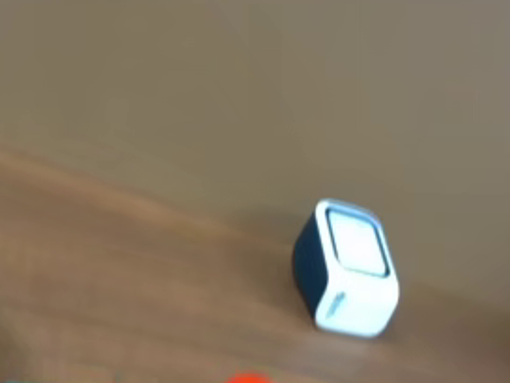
is a 20 cm opening between the fingers too small for the white barcode scanner? No
The camera is staying still. Which way should the white barcode scanner move so it's centred from side to side in the photo? Left
